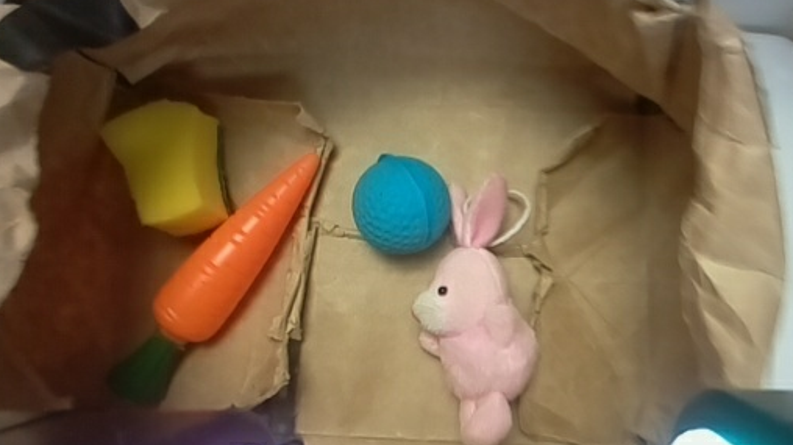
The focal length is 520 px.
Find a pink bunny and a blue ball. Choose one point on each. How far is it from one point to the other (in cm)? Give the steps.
Pink bunny: pixel (484, 344), depth ≈ 20.0 cm
Blue ball: pixel (401, 203), depth ≈ 19.9 cm
Offset in the image plane ≈ 6.3 cm
Depth offset = 20.0 - 19.9 = 0.1 cm
Distance = sqrt(offset in the image plane^2 + depth offset^2) = sqrt(6.3^2 + 0.1^2) = 6.3 cm
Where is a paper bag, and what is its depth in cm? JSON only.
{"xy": [445, 35], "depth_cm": 22.3}
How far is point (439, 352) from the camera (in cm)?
21.7
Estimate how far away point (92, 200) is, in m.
0.219
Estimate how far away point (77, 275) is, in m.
0.216
